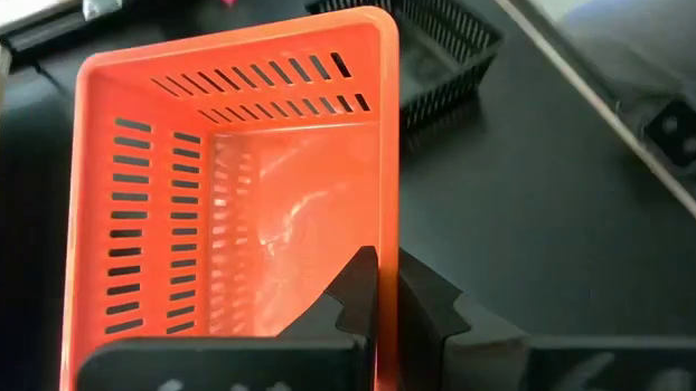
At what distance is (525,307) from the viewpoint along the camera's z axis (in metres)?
0.239

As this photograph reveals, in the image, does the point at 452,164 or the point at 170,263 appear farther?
the point at 452,164

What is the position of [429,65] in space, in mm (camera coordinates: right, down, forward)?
(76, -122, 339)

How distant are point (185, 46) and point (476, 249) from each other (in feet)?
0.730

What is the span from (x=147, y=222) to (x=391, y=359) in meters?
0.109

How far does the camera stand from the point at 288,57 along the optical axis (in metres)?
0.116

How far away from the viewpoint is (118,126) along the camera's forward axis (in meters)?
0.133

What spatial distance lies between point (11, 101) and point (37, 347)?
307 mm

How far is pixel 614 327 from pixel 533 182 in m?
0.109

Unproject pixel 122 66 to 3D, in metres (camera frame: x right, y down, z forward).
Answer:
(-0.078, -0.045, 0.125)

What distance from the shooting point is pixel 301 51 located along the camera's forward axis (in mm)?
113

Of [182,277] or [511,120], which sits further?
[511,120]

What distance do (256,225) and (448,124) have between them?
0.681 feet

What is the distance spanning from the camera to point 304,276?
0.153 metres

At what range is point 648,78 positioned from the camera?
294mm

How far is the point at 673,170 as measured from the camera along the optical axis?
0.836ft

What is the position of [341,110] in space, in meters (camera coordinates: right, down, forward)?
(-0.002, -0.034, 0.145)

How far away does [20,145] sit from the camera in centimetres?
38.8

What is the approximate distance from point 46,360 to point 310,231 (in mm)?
279

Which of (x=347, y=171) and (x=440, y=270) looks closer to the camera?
(x=347, y=171)

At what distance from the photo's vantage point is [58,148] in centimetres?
37.7
